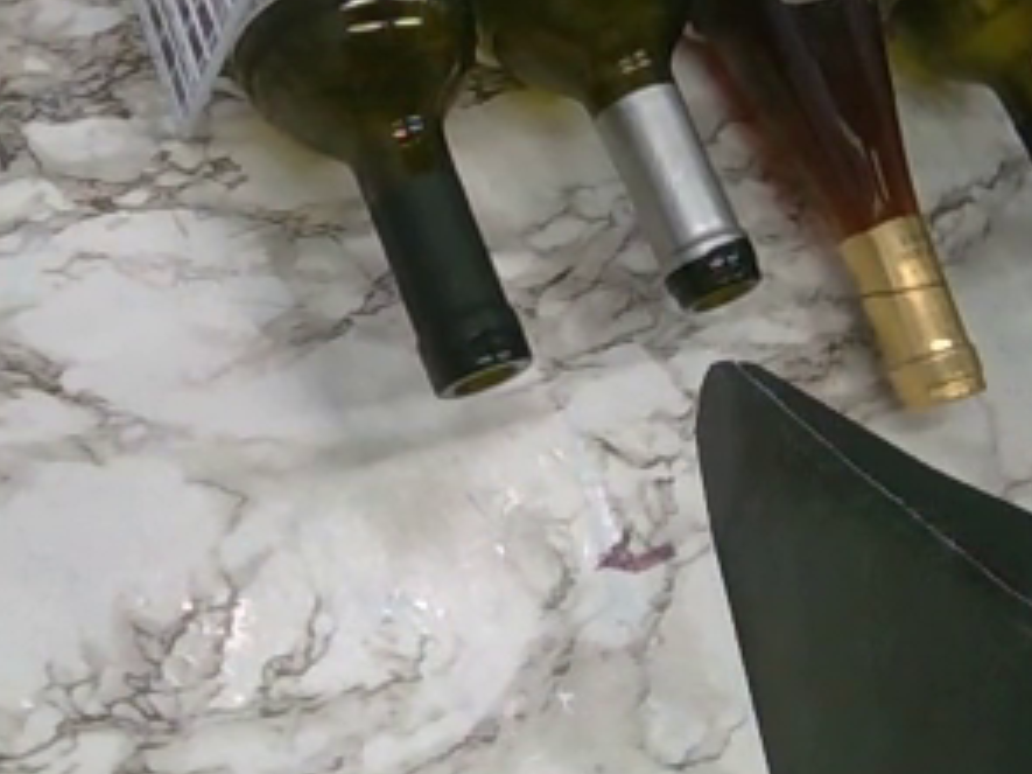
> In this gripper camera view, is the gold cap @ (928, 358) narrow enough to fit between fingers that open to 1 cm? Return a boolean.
false
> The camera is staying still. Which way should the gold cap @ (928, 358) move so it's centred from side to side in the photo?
left
